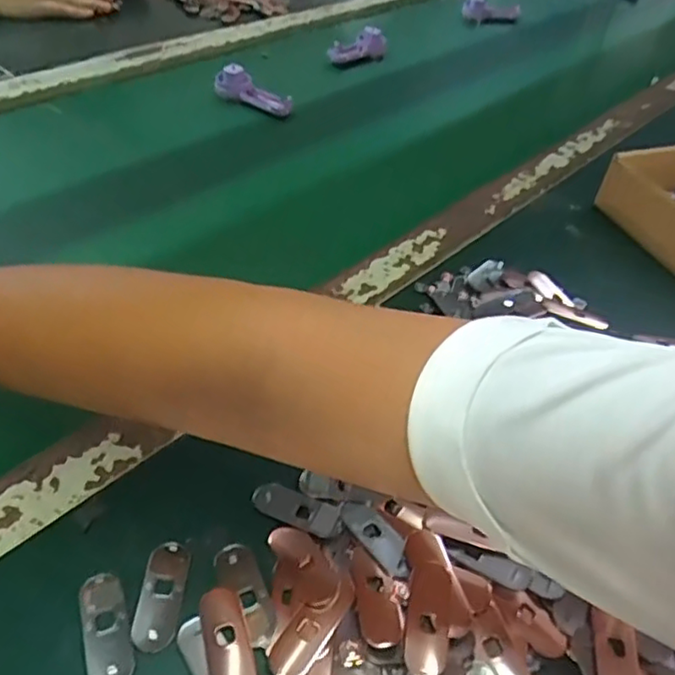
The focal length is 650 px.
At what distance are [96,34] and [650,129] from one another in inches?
28.92

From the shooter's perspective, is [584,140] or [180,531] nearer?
[180,531]

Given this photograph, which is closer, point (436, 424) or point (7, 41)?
point (436, 424)

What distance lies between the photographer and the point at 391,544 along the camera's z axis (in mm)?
312

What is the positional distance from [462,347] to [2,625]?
0.228 m

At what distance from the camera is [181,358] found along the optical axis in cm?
24.3

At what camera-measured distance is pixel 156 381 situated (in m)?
0.249

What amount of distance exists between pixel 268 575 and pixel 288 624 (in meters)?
0.026

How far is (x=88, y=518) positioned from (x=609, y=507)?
239 mm

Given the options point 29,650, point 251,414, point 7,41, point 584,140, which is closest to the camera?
point 251,414

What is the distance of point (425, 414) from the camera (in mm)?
220

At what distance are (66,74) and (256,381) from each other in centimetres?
59.6

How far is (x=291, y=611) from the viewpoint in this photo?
0.959 feet

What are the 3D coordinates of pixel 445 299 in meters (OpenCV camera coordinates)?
(0.079, -0.027, 0.472)

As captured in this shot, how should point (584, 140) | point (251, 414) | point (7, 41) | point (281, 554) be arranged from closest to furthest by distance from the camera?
1. point (251, 414)
2. point (281, 554)
3. point (584, 140)
4. point (7, 41)

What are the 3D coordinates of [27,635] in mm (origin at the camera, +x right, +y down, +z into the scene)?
(-132, 127, 275)

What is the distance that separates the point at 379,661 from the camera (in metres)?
0.277

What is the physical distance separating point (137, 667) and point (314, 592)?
0.081 m

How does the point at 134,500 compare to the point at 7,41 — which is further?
the point at 7,41

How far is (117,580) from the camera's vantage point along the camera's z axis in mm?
297

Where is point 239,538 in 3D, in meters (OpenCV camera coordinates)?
(-0.048, 0.099, 0.318)

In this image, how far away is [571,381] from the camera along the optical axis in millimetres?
212

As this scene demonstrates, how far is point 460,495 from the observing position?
0.223 metres
